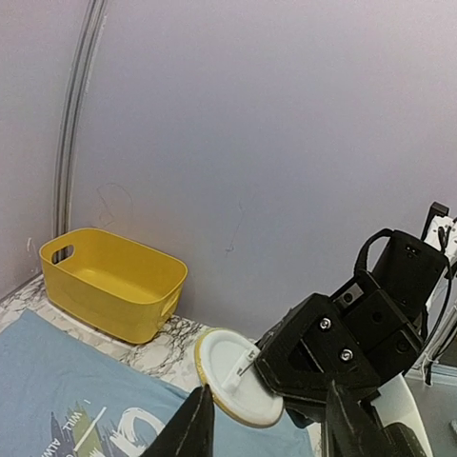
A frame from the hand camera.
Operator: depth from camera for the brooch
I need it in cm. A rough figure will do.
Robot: 10
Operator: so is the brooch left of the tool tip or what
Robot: Yes.
